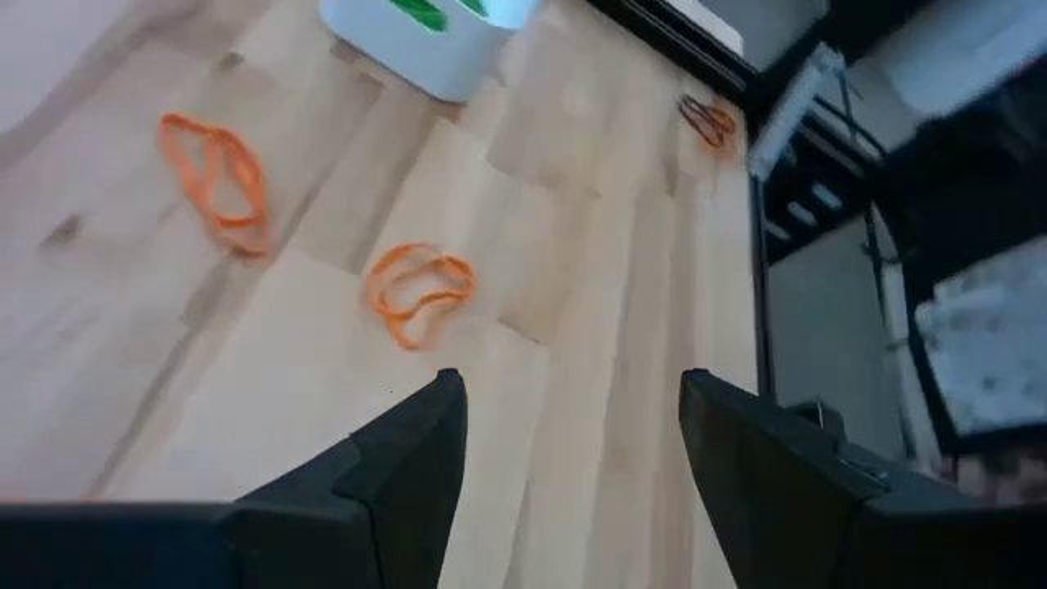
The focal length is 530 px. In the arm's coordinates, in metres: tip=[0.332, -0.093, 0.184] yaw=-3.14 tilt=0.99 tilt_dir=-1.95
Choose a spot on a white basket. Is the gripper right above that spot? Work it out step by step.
White basket: at (442, 59)
Where the gripper would land: (353, 518)
Offset right in the image ≈ 0.002 m
Offset up in the image ≈ 0.295 m
Image right, in the arm's axes = (cos(yaw), sin(yaw)) = (cos(-3.14), sin(-3.14)) = (-1.000, -0.002)
Image up, in the arm's axes = (-sin(yaw), cos(yaw)) = (0.002, -1.000)
Move = offset right × image right + offset up × image up = 0.002 × (-1.000, -0.002) + 0.295 × (0.002, -1.000) = (-0.001, -0.295) m
New position = tip + move = (0.332, -0.093) + (-0.001, -0.295) = (0.331, -0.388) m
Length of the move = √((-0.001)² + (-0.295)²) = 0.295 m
Lined up (within 0.02 m)? 0.295 ≥ 0.02, so no
